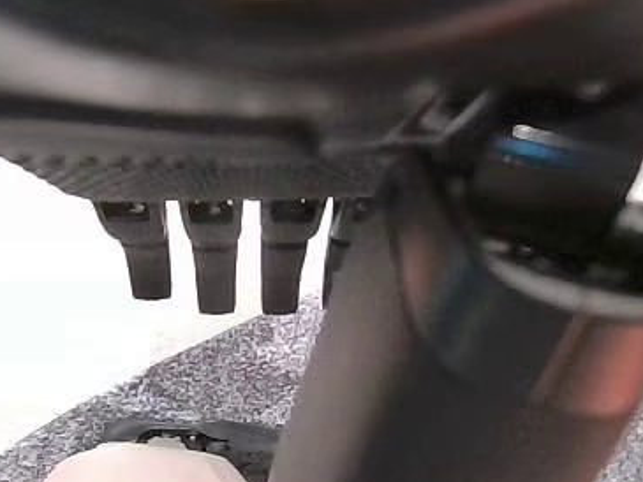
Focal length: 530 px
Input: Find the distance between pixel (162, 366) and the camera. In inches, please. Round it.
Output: 18 inches from the camera.
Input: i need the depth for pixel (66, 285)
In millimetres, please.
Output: It's roughly 477 millimetres from the lens.
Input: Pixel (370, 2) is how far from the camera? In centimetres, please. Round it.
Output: I'd say 6 centimetres.
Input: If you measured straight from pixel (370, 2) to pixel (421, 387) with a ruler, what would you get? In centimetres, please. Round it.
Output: Around 4 centimetres.
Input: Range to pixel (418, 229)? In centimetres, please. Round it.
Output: Roughly 7 centimetres.
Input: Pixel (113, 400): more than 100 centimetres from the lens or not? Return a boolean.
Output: False
